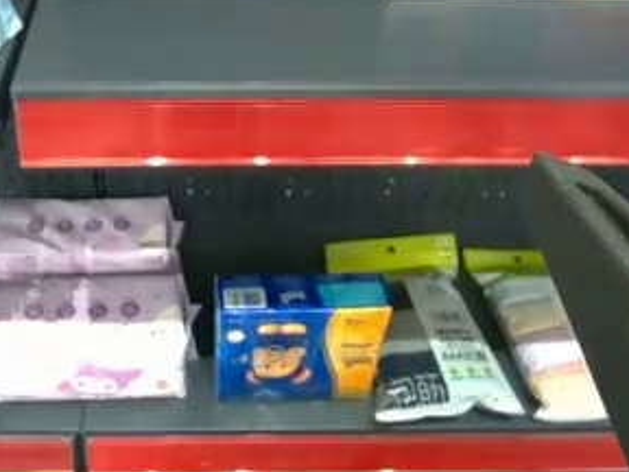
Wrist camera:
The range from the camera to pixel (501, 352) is 0.844 m.
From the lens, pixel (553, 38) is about 0.509 m away.
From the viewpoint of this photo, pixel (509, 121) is 0.463 m away.
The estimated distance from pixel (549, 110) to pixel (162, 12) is 0.268 m.
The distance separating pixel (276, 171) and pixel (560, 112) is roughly 0.435 m.
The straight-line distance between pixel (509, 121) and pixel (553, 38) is 0.088 m.
